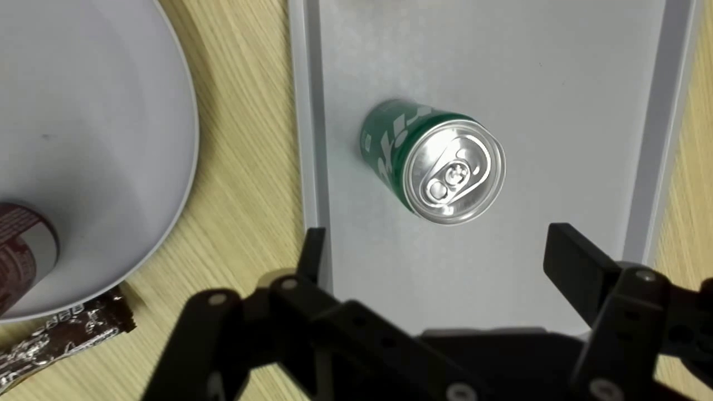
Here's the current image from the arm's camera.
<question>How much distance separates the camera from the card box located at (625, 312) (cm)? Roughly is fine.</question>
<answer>The camera can't see the card box from here.</answer>
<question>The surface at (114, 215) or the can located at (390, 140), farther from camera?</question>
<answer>the surface at (114, 215)</answer>
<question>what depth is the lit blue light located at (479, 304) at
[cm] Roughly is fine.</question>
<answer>I can't spot any lit blue light.</answer>
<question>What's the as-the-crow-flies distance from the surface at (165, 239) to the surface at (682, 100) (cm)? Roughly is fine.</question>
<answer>41 centimetres</answer>
